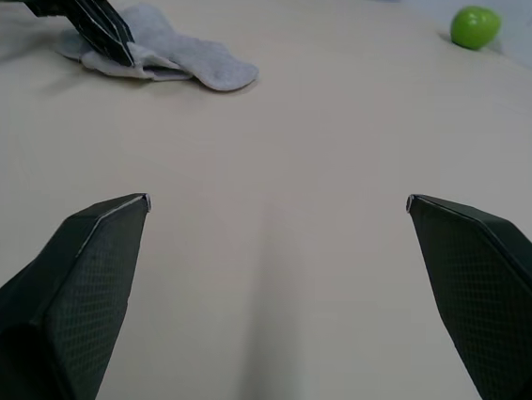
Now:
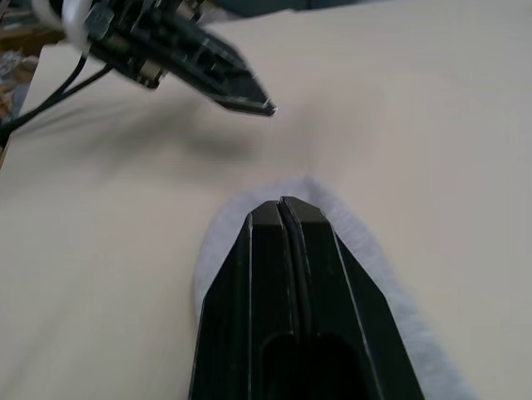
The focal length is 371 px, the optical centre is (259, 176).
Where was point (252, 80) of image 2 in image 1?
moved
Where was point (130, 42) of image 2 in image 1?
moved
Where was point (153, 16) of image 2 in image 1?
moved
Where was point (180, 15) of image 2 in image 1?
moved
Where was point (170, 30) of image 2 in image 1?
moved
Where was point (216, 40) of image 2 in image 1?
moved
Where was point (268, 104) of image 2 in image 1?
moved
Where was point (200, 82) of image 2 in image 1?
moved
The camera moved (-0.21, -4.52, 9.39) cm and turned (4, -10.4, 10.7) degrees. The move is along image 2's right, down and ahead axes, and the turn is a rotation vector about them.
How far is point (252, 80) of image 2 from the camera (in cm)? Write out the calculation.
In image 1: it moved, so can't triangulate
Estimated depth ≈ 19.0 cm
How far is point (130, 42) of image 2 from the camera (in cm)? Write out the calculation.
In image 1: it moved, so can't triangulate
Estimated depth ≈ 18.8 cm
